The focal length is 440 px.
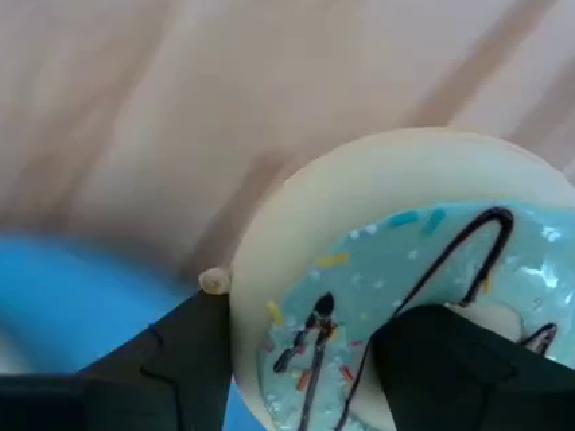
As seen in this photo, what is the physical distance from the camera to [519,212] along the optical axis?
78 millimetres

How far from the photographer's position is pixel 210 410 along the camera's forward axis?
2.99 inches

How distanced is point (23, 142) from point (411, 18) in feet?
0.41

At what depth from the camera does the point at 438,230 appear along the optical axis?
0.250 ft

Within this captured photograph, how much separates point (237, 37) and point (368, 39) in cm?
3.7

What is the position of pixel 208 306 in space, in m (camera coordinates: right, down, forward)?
(-0.016, 0.018, 0.084)

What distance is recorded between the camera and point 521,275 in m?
0.08

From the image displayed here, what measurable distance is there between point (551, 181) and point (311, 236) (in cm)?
4.7

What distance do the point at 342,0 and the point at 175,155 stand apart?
0.222 ft

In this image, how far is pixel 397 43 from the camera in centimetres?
12.5

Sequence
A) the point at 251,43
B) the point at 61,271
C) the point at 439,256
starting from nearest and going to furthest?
1. the point at 439,256
2. the point at 251,43
3. the point at 61,271

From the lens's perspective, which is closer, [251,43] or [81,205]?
[251,43]

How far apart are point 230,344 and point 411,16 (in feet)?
0.32

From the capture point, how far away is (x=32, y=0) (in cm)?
11.5

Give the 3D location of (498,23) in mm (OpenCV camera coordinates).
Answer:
(59, -53, 124)

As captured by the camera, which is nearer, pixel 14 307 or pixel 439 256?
pixel 439 256

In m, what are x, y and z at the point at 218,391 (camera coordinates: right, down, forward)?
(-0.013, 0.033, 0.081)

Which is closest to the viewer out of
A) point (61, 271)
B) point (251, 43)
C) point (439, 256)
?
point (439, 256)

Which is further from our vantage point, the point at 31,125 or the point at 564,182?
the point at 31,125

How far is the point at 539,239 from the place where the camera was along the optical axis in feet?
0.26

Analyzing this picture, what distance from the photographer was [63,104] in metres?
0.13

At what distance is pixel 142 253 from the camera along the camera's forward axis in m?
0.16

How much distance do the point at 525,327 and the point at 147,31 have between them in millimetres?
118
